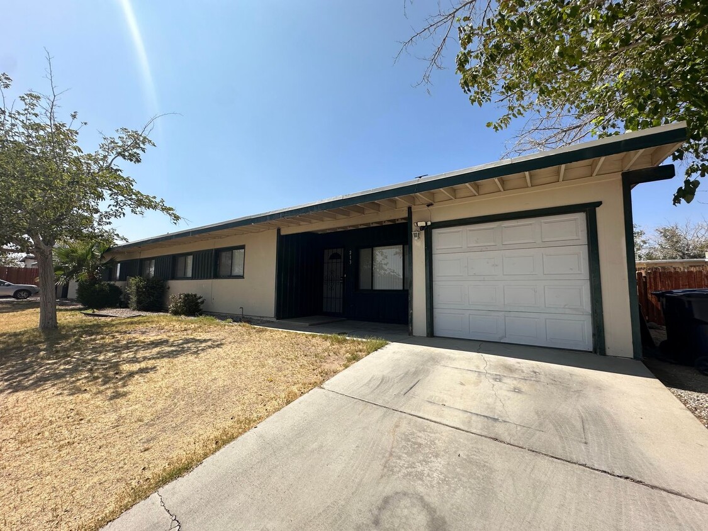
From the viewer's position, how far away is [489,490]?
1.84 meters

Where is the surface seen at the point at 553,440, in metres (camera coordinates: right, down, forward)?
(1.60, 1.40, 2.33)

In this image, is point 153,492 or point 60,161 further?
point 60,161

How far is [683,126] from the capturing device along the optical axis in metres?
3.45

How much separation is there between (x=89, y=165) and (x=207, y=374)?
6761 mm

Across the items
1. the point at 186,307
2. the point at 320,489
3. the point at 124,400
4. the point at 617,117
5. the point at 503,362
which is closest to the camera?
the point at 320,489

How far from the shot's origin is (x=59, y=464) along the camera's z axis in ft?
7.28

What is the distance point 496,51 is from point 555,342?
15.7 feet

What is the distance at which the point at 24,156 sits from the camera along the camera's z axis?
6.32 metres

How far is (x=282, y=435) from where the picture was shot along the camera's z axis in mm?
2521

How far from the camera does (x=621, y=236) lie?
14.5 ft

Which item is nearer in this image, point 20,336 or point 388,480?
point 388,480

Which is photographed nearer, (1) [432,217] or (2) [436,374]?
(2) [436,374]

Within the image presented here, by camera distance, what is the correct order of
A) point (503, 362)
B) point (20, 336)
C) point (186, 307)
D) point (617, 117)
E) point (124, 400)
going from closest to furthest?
point (124, 400), point (503, 362), point (617, 117), point (20, 336), point (186, 307)

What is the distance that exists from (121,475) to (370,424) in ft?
6.24

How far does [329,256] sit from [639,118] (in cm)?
787

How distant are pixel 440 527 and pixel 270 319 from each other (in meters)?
7.77

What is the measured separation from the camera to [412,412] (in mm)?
2820

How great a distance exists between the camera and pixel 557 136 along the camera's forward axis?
6.80 meters

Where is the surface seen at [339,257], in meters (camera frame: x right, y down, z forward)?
(-0.48, -0.28, 9.64)

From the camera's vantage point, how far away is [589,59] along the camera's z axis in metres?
4.46

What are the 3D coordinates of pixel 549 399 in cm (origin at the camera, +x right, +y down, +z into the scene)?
(202, 139, 302)

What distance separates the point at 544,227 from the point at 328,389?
4496 mm
